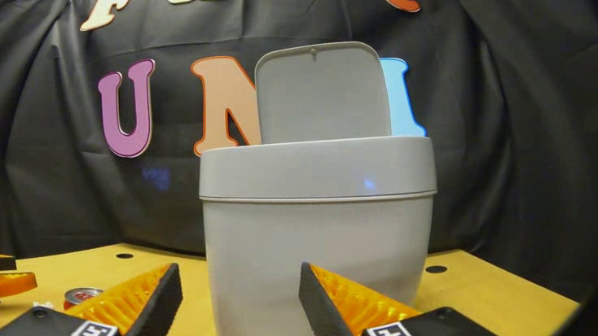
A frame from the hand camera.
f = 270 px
[request] How far is the bin at (316, 254) located from point (291, 62)?
(A) 30.2 cm (B) 61.3 cm (C) 14.9 cm
[reply] (A) 30.2 cm
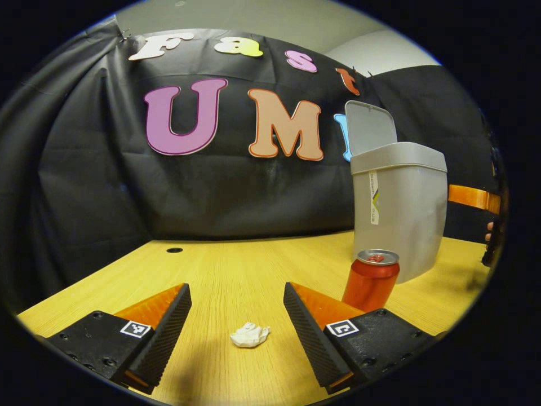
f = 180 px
[request] How far is the white crumpled paper at (249, 335) located from the red pop can at (370, 278)?
(A) 31.3 cm (B) 6.8 cm (C) 14.6 cm (D) 67.0 cm
[reply] (C) 14.6 cm
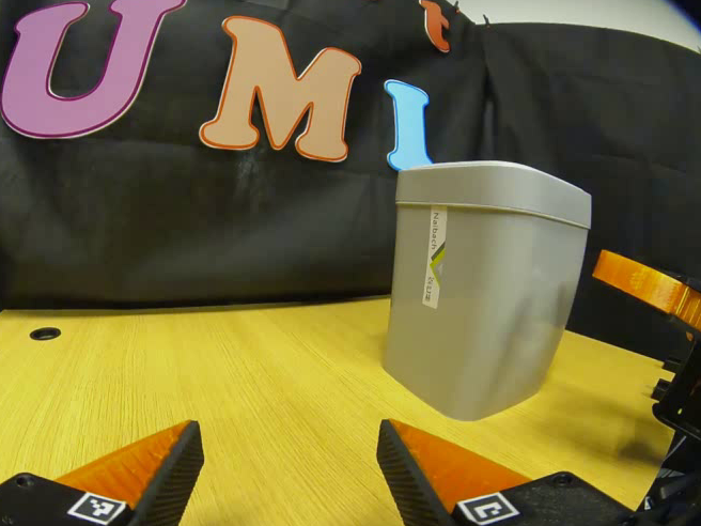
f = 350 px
[request] How far is point (191, 31) located from the wooden desktop at (207, 380)?
(A) 192.3 cm (B) 87.8 cm (C) 59.3 cm (D) 129.9 cm
[reply] (C) 59.3 cm
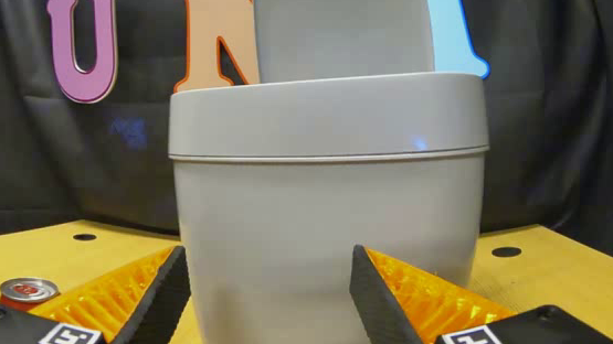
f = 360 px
[request] How far is point (164, 73) located from the bin at (329, 245)?
(A) 38.6 cm (B) 25.2 cm (C) 16.5 cm (D) 59.2 cm
[reply] (D) 59.2 cm
